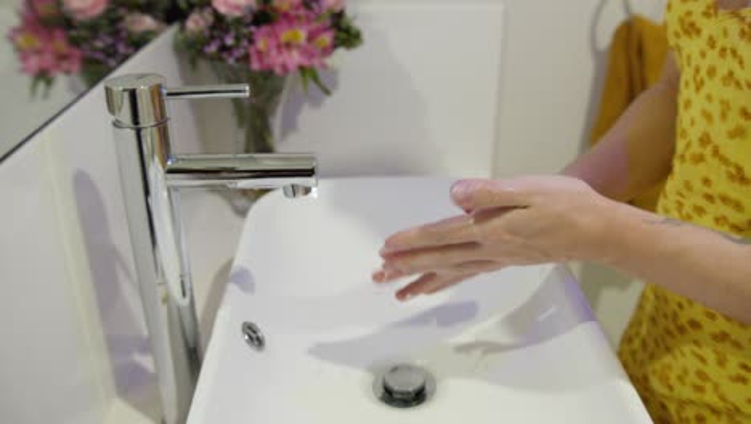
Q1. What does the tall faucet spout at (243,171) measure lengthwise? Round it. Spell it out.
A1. five inches

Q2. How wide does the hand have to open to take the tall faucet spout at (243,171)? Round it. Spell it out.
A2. one inch

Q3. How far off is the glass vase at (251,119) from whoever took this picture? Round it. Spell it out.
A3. fifty-one inches

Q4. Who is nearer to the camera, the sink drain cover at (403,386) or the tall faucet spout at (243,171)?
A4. the tall faucet spout

